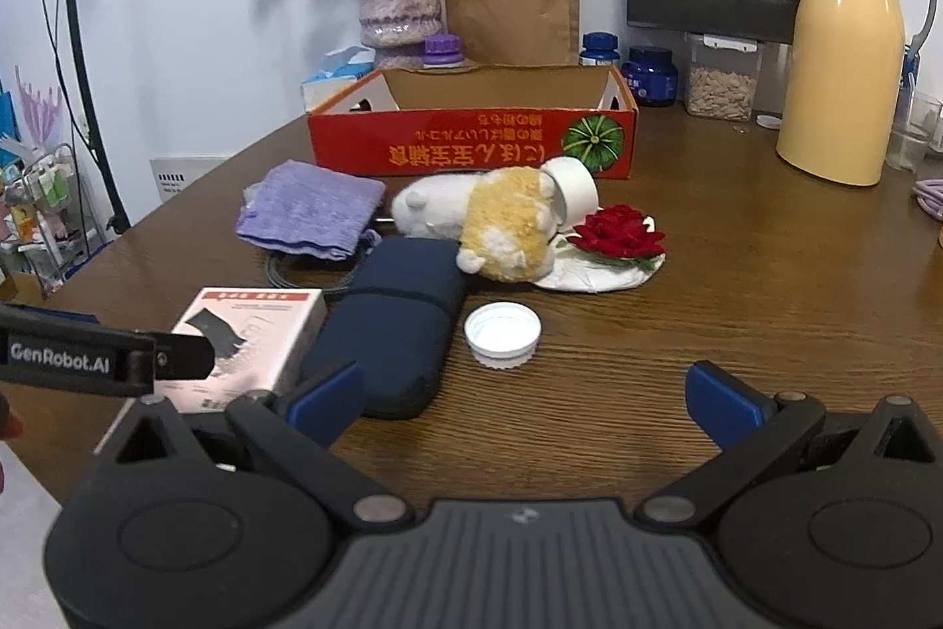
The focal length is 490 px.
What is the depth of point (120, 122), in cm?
104.2
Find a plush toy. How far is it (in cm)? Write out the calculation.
Location: (509, 226)
Endpoints: (464, 220), (556, 227)
Span in pixels = √((556 − 464)² + (227 − 220)²) = 92 px
Physical span ≈ 5.6 cm
Depth = focal length × physical span ÷ span in pixels = 490 × 5.6 ÷ 92 = 29.8 cm
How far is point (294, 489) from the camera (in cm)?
5.5
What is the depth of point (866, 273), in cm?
32.4
